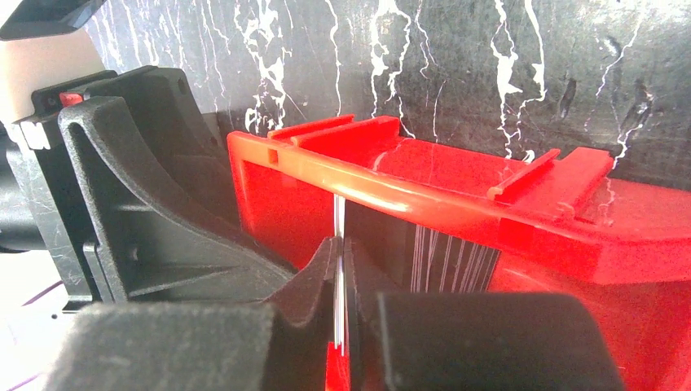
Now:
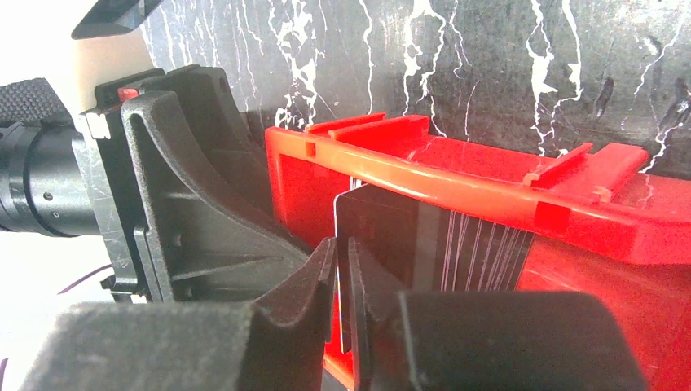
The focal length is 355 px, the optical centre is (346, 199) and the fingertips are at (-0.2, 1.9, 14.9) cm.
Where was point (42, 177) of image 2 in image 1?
out of view
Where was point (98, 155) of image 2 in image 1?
[37, 166]
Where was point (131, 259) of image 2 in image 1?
[83, 275]
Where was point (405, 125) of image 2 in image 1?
[373, 128]
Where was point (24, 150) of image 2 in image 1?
out of view
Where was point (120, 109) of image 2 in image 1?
[57, 118]
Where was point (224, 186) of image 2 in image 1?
[182, 196]
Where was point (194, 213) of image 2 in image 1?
[149, 225]
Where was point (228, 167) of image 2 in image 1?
[190, 173]
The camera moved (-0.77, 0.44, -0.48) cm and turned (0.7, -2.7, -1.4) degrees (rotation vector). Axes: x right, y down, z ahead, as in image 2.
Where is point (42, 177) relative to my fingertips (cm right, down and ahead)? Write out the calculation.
In image 1: out of view, so can't triangulate
Depth ≈ 14.8 cm
Right of the camera ≈ -12.9 cm
Down from the camera ≈ -0.9 cm
From the fingertips = (right, down, depth) - fingertips = (-12.9, -0.9, 14.8) - (-0.2, 1.9, 14.9) = (-12.7, -2.8, -0.1) cm
Between the fingers? no
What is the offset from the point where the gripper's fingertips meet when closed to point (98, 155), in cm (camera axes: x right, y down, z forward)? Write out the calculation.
In image 1: (37, 166)
Lens distortion: small
Without the rotation = (37, 166) rotated by (-0.7, 2.7, 1.4) degrees = (66, 165)
Disparity in x = 66 - 98 = -32 px
Pixels from centre = 66 - 346 = -280 px
Depth = (focal length × move right - pixels from centre × move ahead) / disparity = (355 × (-0.77) - (-280) × (-0.48)) / (-32) = (-273.35 - 134.4) / (-32) = -407.75 / (-32) = 12.7 cm
Right of the camera = (x - centre x) × depth / focal length = (98 - 346) × 12.7 / 355 = -8.9 cm
Down from the camera = (y - centre y) × depth / focal length = (155 - 199) × 12.7 / 355 = -1.6 cm
From the fingertips = (right, down, depth) - fingertips = (-8.9, -1.6, 12.7) - (-0.2, 1.9, 14.9) = (-8.7, -3.5, -2.2) cm
Between the fingers? no
